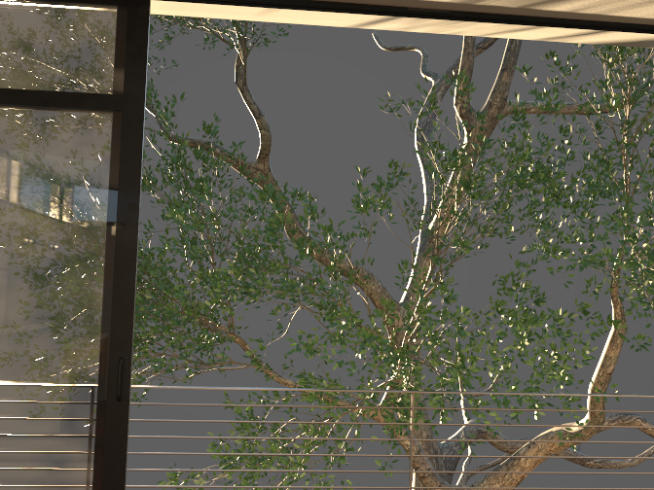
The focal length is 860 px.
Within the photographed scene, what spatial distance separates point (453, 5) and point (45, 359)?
2161 mm

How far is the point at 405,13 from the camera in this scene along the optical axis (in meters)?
3.66

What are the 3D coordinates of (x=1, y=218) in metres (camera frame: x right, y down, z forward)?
(-1.28, -0.11, 3.45)

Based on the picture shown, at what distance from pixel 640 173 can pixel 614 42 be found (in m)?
4.22

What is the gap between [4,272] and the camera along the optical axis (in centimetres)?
343

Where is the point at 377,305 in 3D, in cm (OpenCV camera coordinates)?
(75, 90, 1275)

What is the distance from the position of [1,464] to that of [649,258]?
5721 millimetres

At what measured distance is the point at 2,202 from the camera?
11.3 ft

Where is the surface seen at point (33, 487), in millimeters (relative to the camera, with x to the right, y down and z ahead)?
(-1129, 934, 3396)

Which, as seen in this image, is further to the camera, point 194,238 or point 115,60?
point 194,238

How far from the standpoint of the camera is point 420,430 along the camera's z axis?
12.6m

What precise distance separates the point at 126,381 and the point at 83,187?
2.59 feet

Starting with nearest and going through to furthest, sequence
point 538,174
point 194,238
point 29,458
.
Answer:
point 29,458 < point 538,174 < point 194,238

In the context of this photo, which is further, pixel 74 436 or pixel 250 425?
pixel 250 425

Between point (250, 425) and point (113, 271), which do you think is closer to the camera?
point (113, 271)

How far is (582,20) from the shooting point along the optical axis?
12.0ft

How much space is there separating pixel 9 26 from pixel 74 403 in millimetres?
1523

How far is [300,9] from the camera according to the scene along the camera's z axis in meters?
3.65

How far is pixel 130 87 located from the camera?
3.50 metres

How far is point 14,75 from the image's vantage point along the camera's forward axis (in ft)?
11.4

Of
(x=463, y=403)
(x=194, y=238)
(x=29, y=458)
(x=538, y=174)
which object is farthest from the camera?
(x=463, y=403)

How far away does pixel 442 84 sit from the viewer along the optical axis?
49.2ft

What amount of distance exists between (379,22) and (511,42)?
8.16 m
